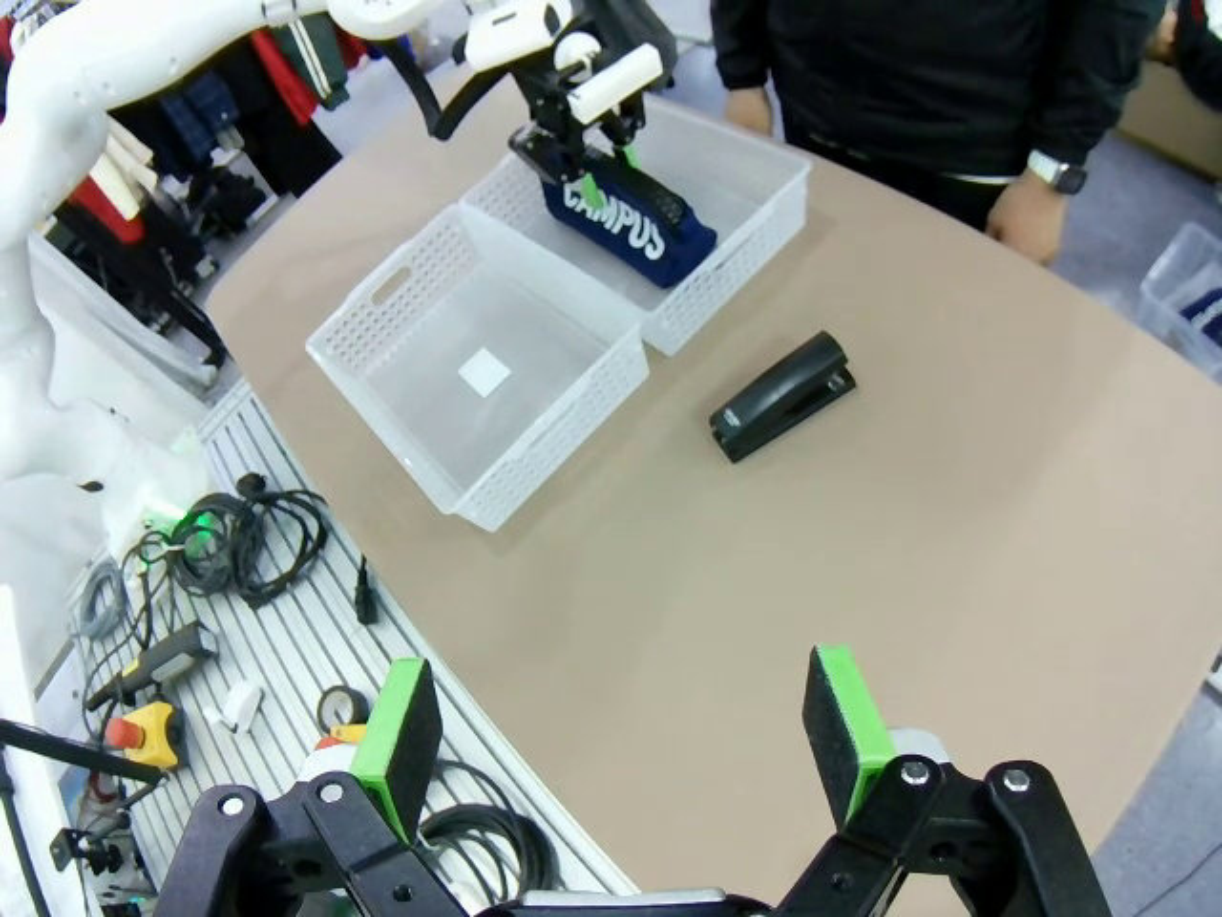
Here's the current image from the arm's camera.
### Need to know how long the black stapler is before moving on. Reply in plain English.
Taking its longest dimension, the black stapler measures about 4.6 inches.

